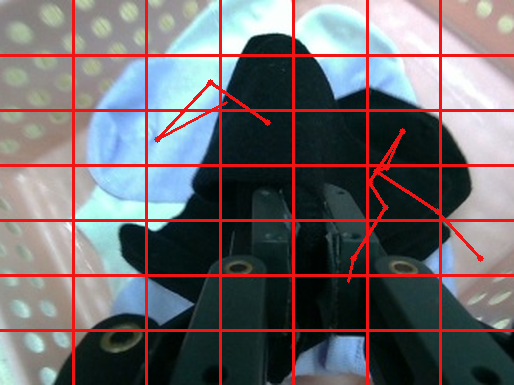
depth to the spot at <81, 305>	174 millimeters
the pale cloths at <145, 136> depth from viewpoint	195 millimeters
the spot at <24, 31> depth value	151 millimeters
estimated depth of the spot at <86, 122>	204 millimeters
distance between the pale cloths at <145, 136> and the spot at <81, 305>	92 millimeters
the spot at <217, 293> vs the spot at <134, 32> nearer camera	The spot at <217, 293>
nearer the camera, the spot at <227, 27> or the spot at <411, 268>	The spot at <411, 268>
